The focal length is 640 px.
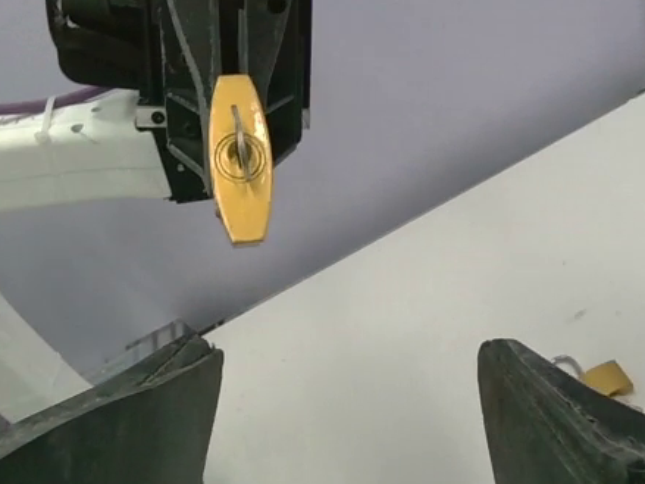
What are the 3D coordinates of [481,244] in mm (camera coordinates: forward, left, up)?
(745, -190, -4)

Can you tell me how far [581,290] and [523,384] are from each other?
574mm

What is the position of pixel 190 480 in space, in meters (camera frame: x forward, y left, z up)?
(0.122, 0.025, -0.046)

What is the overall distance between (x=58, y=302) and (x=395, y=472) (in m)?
0.508

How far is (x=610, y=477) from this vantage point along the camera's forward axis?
0.229 feet

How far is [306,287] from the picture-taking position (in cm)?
83.7

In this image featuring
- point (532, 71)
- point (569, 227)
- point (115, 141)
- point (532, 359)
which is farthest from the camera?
point (532, 71)

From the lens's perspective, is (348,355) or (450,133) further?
(450,133)

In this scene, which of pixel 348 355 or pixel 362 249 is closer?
pixel 348 355

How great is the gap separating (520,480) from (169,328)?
0.838 m

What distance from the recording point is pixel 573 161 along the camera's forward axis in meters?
0.775

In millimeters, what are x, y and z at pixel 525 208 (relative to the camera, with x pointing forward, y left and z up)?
(756, -246, 41)

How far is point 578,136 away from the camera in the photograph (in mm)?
805

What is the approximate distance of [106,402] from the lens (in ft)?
0.315

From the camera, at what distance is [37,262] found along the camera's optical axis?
0.806 meters

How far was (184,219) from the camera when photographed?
0.820 metres

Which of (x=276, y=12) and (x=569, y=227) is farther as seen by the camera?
(x=569, y=227)

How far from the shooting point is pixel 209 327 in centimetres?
92.2

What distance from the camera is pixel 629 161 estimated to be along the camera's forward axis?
0.730m

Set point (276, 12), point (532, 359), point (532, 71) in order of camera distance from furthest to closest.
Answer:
1. point (532, 71)
2. point (276, 12)
3. point (532, 359)

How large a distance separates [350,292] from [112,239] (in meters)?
0.307

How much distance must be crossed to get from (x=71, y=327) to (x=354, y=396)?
16.87 inches

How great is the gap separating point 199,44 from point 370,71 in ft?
1.786
